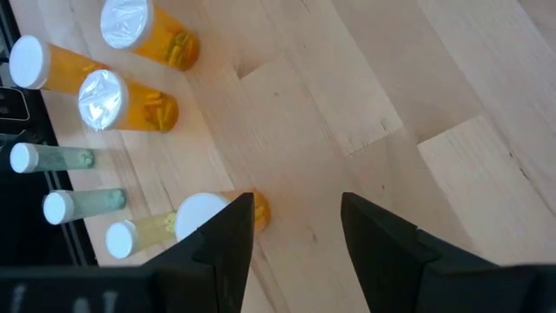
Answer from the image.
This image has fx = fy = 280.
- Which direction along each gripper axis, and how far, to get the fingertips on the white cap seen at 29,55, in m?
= left by 0.219, up by 0.054, forward by 0.154
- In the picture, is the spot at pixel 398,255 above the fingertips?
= No.
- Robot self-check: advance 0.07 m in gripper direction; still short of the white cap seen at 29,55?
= Yes.
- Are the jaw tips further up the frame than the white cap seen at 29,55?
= No.
